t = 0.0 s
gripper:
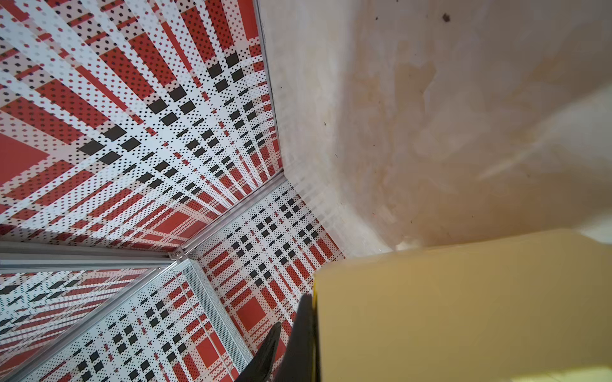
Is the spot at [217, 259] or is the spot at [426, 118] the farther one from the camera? The spot at [217, 259]
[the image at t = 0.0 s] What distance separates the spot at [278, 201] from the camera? Approx. 79 centimeters
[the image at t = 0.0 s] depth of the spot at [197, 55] Approx. 31 centimeters
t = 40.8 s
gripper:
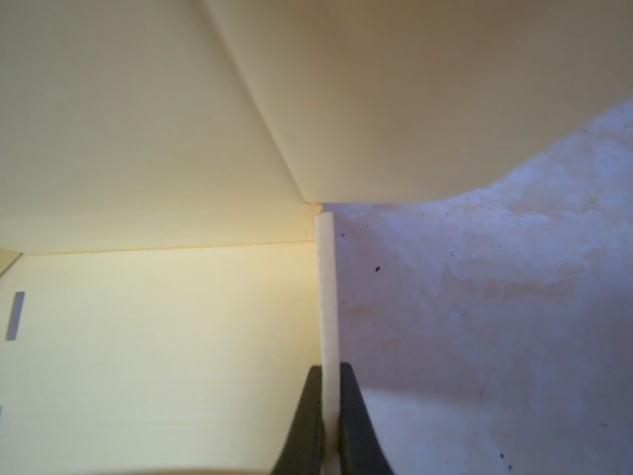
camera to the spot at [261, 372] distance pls Approx. 12 centimeters
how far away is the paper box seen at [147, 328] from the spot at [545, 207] Approx. 25 centimeters
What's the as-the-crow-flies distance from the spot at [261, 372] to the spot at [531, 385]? Approx. 14 centimeters
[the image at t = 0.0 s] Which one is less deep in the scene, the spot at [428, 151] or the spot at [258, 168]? The spot at [428, 151]
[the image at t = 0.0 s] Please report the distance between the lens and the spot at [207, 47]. Approx. 31 centimeters
